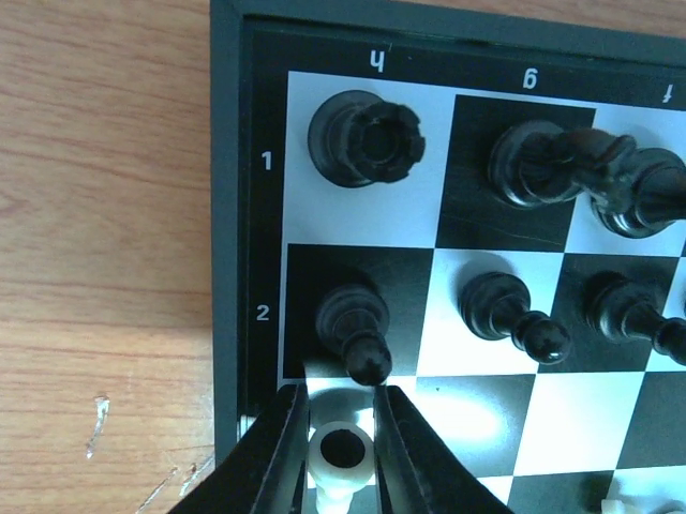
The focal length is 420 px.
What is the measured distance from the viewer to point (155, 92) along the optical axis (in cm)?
8.8

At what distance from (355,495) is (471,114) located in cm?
9.8

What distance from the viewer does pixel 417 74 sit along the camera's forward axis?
0.080 metres

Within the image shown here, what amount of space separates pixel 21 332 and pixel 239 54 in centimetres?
8.3

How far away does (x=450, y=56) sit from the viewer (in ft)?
0.262

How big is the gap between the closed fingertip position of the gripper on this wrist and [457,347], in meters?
0.030

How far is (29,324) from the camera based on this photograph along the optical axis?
98 mm

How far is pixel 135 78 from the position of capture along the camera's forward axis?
8.7 cm

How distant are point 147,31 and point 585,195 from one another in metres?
0.100

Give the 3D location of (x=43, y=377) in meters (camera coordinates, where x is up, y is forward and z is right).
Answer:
(-0.029, 0.102, -0.073)

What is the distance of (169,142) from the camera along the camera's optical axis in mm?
92

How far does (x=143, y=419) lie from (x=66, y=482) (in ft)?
0.092

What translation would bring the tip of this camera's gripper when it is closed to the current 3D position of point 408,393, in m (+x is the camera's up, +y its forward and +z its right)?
(0.002, 0.005, 0.016)

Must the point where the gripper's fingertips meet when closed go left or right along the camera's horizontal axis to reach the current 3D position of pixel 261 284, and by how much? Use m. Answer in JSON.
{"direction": "left", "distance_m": 0.017}

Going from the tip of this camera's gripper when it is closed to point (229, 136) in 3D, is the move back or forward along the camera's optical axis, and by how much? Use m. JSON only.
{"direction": "back", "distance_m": 0.017}

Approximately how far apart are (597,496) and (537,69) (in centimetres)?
11.8

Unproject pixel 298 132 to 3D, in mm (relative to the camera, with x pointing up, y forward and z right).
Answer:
(24, 80, -8)

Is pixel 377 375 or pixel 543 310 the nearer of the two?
pixel 377 375

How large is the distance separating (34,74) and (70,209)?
0.091 ft

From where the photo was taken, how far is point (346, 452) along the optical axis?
0.092 metres

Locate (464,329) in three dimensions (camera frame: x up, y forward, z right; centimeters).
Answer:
(-1.6, 9.8, 2.9)

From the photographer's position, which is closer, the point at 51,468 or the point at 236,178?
the point at 236,178

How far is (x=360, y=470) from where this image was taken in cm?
9.0

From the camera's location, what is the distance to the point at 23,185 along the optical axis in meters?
0.090

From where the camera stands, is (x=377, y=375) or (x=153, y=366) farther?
(x=153, y=366)
